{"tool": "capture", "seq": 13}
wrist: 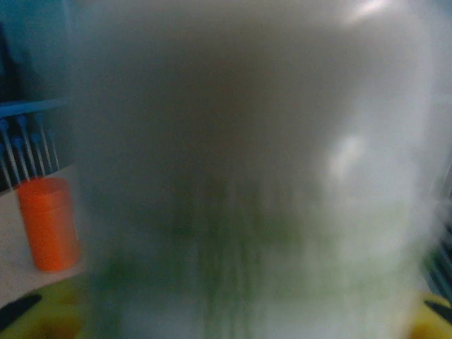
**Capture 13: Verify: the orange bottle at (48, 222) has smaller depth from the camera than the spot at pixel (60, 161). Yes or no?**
Yes.

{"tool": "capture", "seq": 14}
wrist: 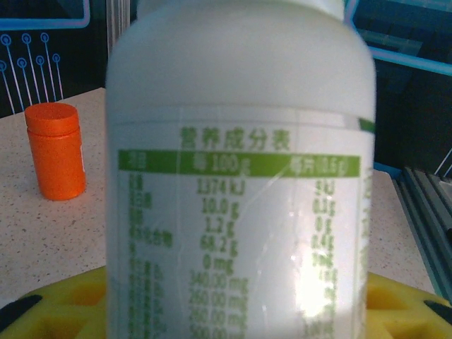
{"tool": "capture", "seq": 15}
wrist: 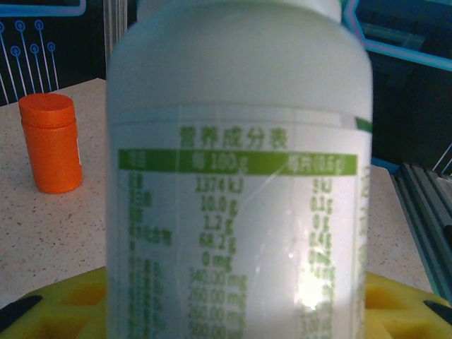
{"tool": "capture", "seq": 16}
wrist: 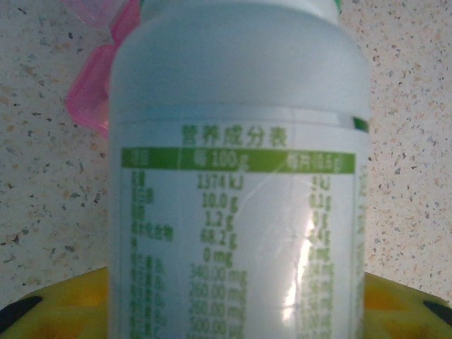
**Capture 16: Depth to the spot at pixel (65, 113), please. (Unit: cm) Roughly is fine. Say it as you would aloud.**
Eleven centimetres.

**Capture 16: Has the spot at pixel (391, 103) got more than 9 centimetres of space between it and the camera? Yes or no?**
Yes.

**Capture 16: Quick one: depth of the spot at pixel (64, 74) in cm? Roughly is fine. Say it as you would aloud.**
Eleven centimetres.

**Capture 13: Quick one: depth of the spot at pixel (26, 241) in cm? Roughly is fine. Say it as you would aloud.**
Thirty-nine centimetres.

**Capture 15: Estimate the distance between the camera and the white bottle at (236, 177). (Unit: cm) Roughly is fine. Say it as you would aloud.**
Five centimetres.

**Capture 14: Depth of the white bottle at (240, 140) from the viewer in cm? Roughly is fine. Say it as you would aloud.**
Five centimetres.

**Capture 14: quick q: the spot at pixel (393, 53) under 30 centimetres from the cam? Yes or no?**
No.

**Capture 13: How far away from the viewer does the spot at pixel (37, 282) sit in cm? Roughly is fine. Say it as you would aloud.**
Thirty-two centimetres.

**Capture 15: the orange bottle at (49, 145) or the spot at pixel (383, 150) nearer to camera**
The orange bottle at (49, 145).

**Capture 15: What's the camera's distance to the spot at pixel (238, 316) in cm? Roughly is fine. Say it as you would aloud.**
Five centimetres.

